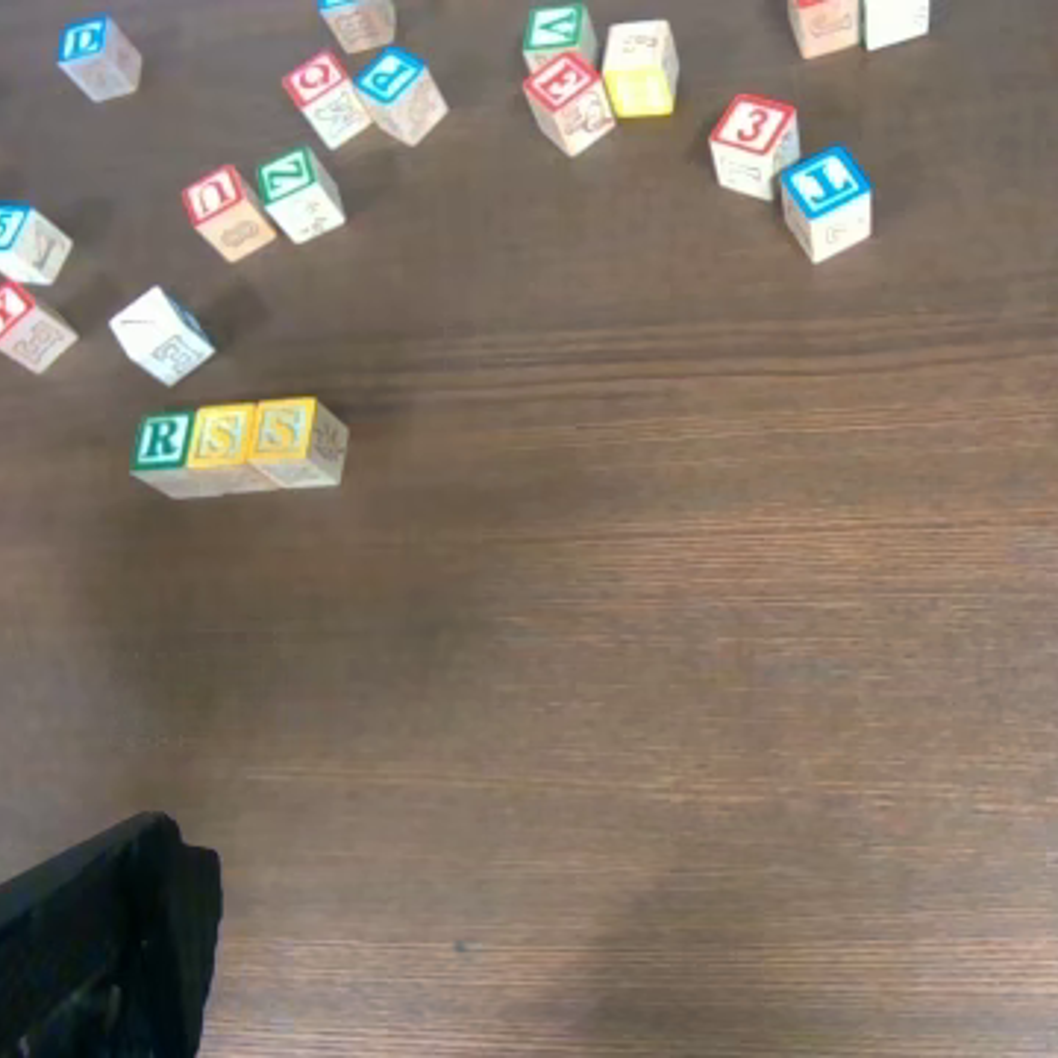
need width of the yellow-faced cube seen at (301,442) I'd put it at 3.8 cm.
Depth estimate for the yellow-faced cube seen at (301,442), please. Around 42.2 cm.
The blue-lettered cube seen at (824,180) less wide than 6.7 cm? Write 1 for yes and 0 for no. 1
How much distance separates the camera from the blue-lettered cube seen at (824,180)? Looks like 41.4 cm.
